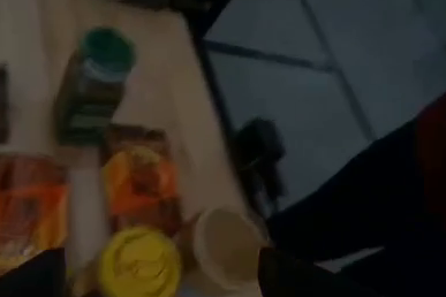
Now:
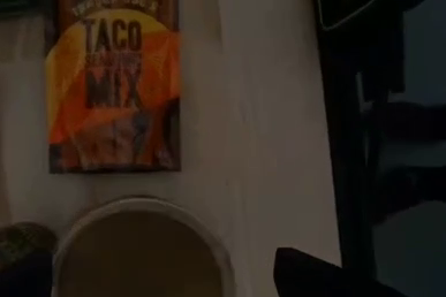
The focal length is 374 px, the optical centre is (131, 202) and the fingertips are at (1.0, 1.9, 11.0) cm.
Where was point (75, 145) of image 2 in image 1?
[129, 216]
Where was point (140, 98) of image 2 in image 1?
[160, 194]
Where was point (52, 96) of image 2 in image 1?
[110, 188]
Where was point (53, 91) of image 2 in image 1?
[110, 186]
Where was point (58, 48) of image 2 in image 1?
[110, 164]
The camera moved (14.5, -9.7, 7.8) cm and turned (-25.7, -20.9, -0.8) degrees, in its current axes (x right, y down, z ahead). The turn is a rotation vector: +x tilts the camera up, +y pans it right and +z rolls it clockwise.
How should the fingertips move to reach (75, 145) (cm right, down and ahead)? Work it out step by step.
Match in image 1: (129, 216)
Lens distortion: small
Corrected for the turn = (129, 216) rotated by (25.7, 20.9, 0.8) degrees = (282, 32)
Shift in x = 282 - 75 = 207 px
Pixels from centre = 282 - 131 = 151 px
Depth = (focal length * move right - pixels from centre * move ahead) / shift = (374 * 14.5 - 151 * 7.8) / 207 = (5423 - 1177.8) / 207 = 4245.2 / 207 = 20.5 cm
Right of the camera = (x - centre x) * depth / focal length = (75 - 131) * 20.5 / 374 = -3.1 cm
Down from the camera = (y - centre y) * depth / focal length = (145 - 202) * 20.5 / 374 = -3.1 cm
From the fingertips = (right, down, depth) - fingertips = (-3.1, -3.1, 20.5) - (1.0, 1.9, 11.0) = (-4.1, -5.0, 9.5) cm
If I closed now, would that point be between the fingertips? no
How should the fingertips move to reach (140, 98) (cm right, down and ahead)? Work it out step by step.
Match in image 1: (160, 194)
Lens distortion: small
Corrected for the turn = (160, 194) rotated by (25.7, 20.9, 0.8) degrees = (326, 0)
Shift in x = 326 - 140 = 186 px
Pixels from centre = 326 - 131 = 195 px
Depth = (focal length * move right - pixels from centre * move ahead) / shift = (374 * 14.5 - 195 * 7.8) / 186 = (5423 - 1521) / 186 = 3902 / 186 = 21.0 cm
Right of the camera = (x - centre x) * depth / focal length = (140 - 131) * 21.0 / 374 = 0.5 cm
Down from the camera = (y - centre y) * depth / focal length = (98 - 202) * 21.0 / 374 = -5.8 cm
From the fingertips = (right, down, depth) - fingertips = (0.5, -5.8, 21.0) - (1.0, 1.9, 11.0) = (-0.5, -7.7, 10.0) cm
If I closed now, would that point be between the fingertips? no
